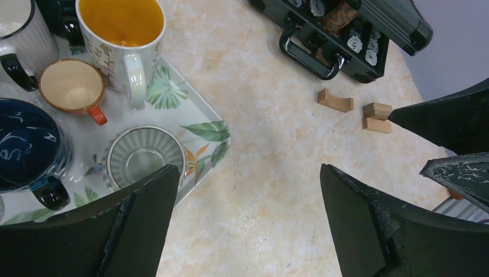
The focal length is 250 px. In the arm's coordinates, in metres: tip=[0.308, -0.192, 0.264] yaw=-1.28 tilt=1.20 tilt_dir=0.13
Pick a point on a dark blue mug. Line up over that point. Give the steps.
Dark blue mug: pixel (36, 145)
Where the gripper would land: (185, 196)
Gap right in the picture ≈ -0.186 m
Gap up in the picture ≈ 0.055 m
Picture right, in the arm's axes = (cos(yaw), sin(yaw)) = (cos(-1.28), sin(-1.28)) = (0.287, -0.958)
Picture up, in the arm's axes = (-sin(yaw), cos(yaw)) = (0.958, 0.287)
Move = gap right × picture right + gap up × picture up = -0.186 × (0.287, -0.958) + 0.055 × (0.958, 0.287) = (-0.001, 0.194) m
Goal = tip + move = (0.308, -0.192) + (-0.001, 0.194) = (0.307, 0.002) m
Length of the move = √((-0.001)² + 0.194²) = 0.194 m
Lined up to begin with (within 0.02 m)? 0.194 ≥ 0.02, so no
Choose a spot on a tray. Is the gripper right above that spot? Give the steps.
Tray: pixel (179, 112)
Where the gripper would land: (185, 196)
Gap right in the picture ≈ -0.020 m
Gap up in the picture ≈ 0.128 m
Picture right, in the arm's axes = (cos(yaw), sin(yaw)) = (cos(-1.28), sin(-1.28)) = (0.287, -0.958)
Picture up, in the arm's axes = (-sin(yaw), cos(yaw)) = (0.958, 0.287)
Move = gap right × picture right + gap up × picture up = -0.020 × (0.287, -0.958) + 0.128 × (0.958, 0.287) = (0.117, 0.056) m
Goal = tip + move = (0.308, -0.192) + (0.117, 0.056) = (0.425, -0.136) m
Length of the move = √(0.117² + 0.056²) = 0.130 m
Lined up (within 0.02 m)? 0.130 ≥ 0.02, so no
